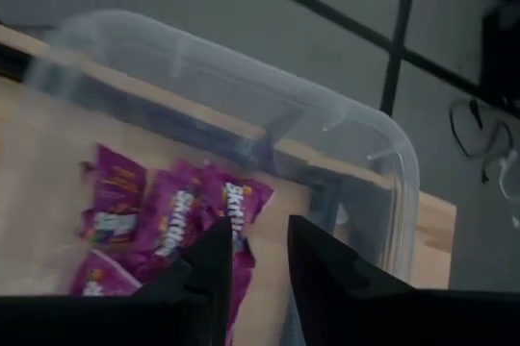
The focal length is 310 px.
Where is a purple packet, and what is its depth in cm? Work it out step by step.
Location: (119, 176)
Edges: (104, 242), (123, 157)
Apparent span = √((123 − 104)² + (242 − 157)²) = 87 px
Real span ≈ 6.0 cm
Distance from the camera = focal length × real span / apparent span = 310 × 6.0 / 87 = 21.4 cm
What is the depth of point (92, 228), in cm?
19.0
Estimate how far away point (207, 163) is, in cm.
28.8
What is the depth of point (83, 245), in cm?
25.1
